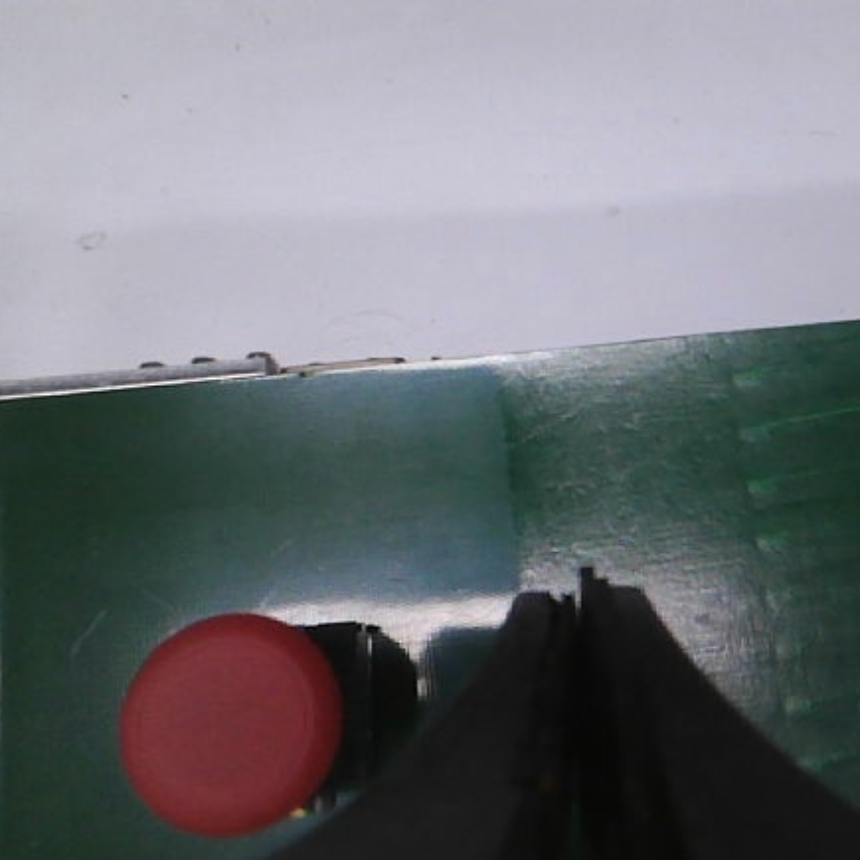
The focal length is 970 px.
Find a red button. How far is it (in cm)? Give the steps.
Pixel: (230, 722)
Edge pixels: (231, 615), (231, 833)
Size in pixels = 833 - 615 = 218 px
Actual size ≈ 3.5 cm
Distance from the camera = focal length · actual size / size in pixels = 970 · 3.5 / 218 = 15.6 cm
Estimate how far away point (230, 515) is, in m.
0.248
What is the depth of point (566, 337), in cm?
33.5
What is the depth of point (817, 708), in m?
0.247
